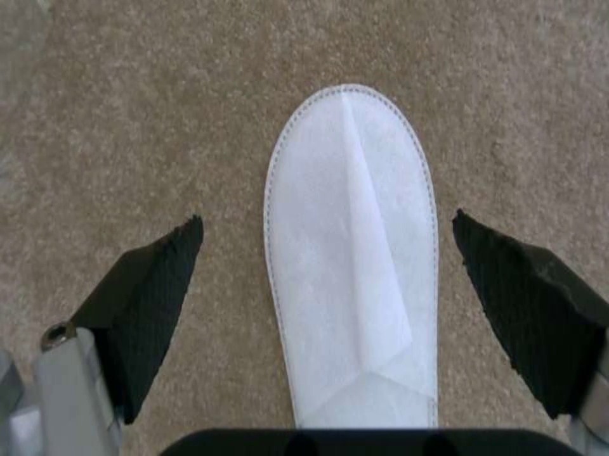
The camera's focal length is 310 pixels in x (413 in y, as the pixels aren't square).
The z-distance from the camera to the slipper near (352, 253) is twenty-one centimetres.
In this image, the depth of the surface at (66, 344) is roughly seven centimetres.
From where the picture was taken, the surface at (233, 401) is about twenty-two centimetres away.
